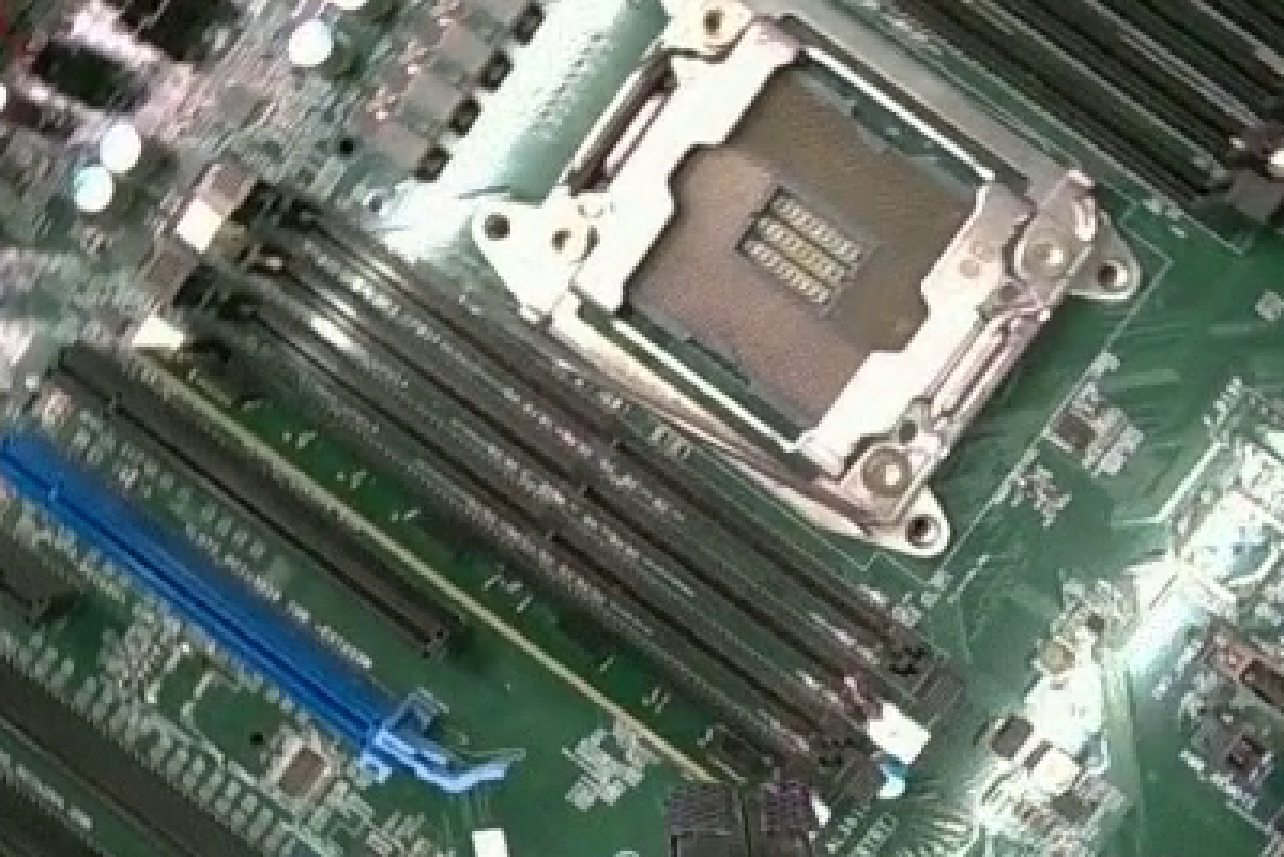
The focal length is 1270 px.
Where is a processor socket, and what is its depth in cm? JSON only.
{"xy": [797, 242], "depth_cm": 22.5}
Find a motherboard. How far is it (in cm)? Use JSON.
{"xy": [595, 284], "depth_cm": 22.4}
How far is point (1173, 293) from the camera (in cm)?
22.1
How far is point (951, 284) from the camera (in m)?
0.219
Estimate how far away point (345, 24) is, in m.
0.232
